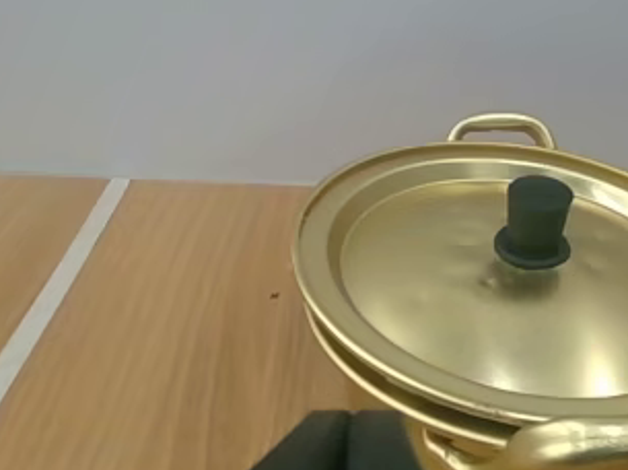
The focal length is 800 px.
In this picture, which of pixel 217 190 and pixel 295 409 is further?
pixel 217 190

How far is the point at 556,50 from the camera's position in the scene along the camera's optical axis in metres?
0.44

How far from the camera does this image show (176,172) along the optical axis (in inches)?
19.85

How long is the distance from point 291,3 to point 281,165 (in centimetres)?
10.0

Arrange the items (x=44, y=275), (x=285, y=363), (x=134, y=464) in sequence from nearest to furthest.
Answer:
(x=134, y=464) < (x=285, y=363) < (x=44, y=275)

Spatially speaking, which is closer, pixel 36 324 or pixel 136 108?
pixel 36 324

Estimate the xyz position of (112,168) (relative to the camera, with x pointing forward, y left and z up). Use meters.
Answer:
(0.506, 0.119, 0.040)

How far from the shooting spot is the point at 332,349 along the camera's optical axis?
0.833 ft

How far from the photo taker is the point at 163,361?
14.14 inches

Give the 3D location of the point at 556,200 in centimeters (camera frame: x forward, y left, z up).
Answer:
(26.7, -8.3, 1.2)

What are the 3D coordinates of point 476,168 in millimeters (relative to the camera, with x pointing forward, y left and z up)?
(344, -71, 29)

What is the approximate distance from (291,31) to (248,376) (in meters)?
0.20

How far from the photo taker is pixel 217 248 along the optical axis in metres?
0.44

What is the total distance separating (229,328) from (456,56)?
0.651 feet

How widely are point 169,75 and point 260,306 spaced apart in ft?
0.51

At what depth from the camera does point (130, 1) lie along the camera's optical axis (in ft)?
1.48

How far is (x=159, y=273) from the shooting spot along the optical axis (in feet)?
1.37

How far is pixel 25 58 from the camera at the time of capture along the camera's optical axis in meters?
0.47

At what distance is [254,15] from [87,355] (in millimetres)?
201

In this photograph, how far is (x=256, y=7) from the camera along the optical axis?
1.456ft

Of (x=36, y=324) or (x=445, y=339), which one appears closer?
(x=445, y=339)

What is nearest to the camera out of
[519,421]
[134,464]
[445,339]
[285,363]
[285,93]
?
[519,421]

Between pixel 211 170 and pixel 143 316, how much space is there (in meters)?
0.14
